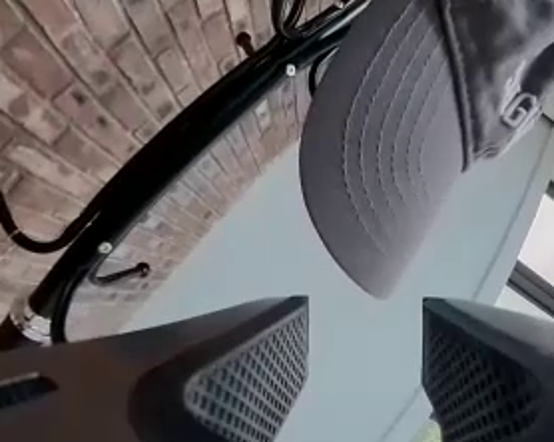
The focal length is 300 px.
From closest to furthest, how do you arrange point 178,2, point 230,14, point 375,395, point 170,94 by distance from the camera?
point 178,2 < point 230,14 < point 170,94 < point 375,395

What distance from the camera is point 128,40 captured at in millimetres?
452

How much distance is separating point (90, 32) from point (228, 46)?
317mm

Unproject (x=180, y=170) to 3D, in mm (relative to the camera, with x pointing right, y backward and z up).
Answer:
(-92, -291, 45)

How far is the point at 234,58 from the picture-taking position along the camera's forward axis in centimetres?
67.5

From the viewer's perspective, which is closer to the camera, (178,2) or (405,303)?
(178,2)

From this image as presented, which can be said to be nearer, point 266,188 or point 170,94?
point 170,94

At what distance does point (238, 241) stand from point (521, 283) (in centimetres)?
155.6

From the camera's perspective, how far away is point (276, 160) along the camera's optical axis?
137.6 cm

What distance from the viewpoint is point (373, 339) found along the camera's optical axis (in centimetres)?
119.0

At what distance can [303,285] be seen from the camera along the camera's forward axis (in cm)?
126.0

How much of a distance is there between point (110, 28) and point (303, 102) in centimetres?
84.1

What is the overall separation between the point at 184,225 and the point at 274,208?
0.38m

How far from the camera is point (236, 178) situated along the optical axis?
121.3 centimetres

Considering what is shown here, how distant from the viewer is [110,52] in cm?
44.7

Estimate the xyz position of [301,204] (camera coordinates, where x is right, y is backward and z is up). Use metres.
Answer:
(0.105, -1.324, 0.071)

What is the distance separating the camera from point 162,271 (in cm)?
130.2

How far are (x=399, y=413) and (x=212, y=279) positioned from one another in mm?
927

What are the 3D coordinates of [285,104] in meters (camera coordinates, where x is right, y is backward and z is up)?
(0.020, -1.049, 0.416)

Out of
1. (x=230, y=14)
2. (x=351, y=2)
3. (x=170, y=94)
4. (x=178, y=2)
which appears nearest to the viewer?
(x=351, y=2)

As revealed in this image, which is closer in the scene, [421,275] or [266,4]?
[266,4]

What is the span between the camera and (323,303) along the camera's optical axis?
4.063 ft

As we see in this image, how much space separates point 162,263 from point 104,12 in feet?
3.25
